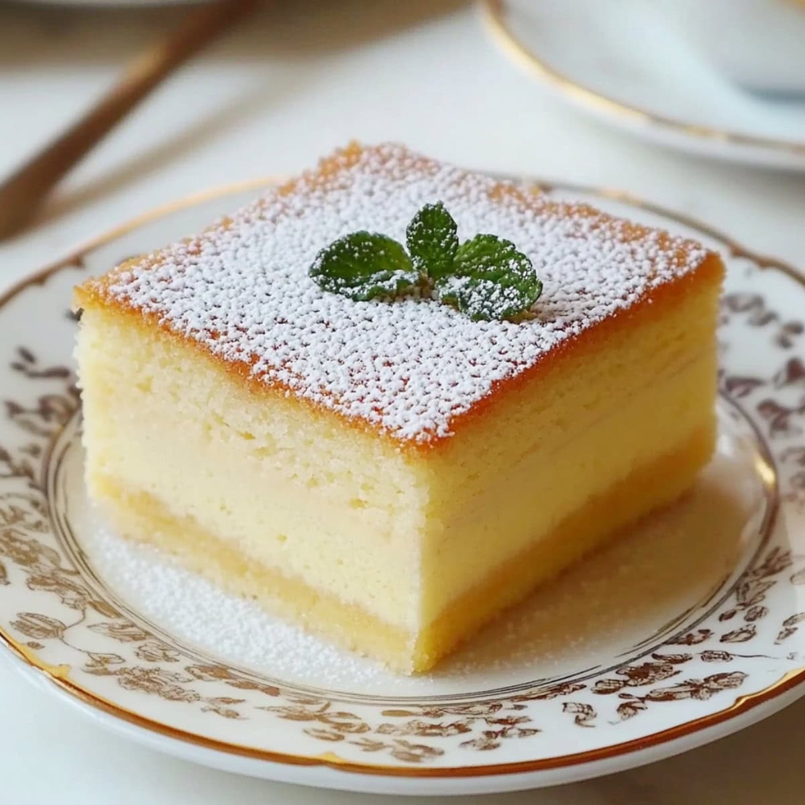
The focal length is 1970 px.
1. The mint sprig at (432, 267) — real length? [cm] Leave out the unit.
3.5
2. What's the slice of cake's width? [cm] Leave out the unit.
8.0
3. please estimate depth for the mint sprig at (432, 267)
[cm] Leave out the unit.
30.8
